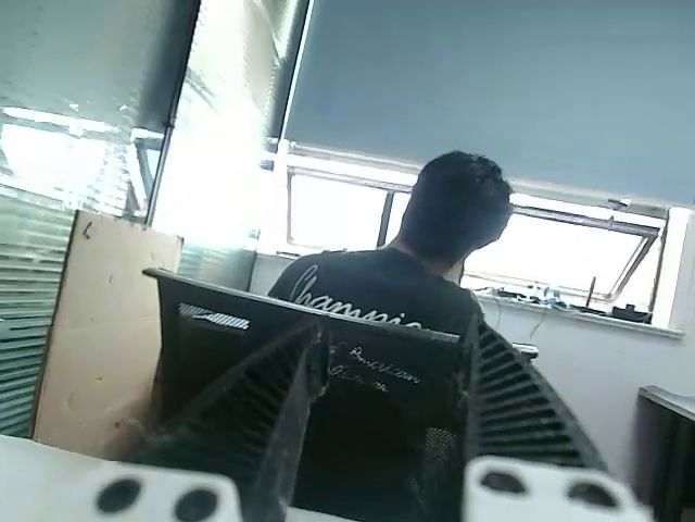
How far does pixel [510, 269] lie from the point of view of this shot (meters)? About 2.148 meters.
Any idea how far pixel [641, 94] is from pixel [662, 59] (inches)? About 6.6 inches.
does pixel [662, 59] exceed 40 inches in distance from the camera Yep.
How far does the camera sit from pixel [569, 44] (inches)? About 82.3 inches.
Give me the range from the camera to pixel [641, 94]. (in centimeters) About 199.8 centimeters.
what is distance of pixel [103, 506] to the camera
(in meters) About 0.072 meters.
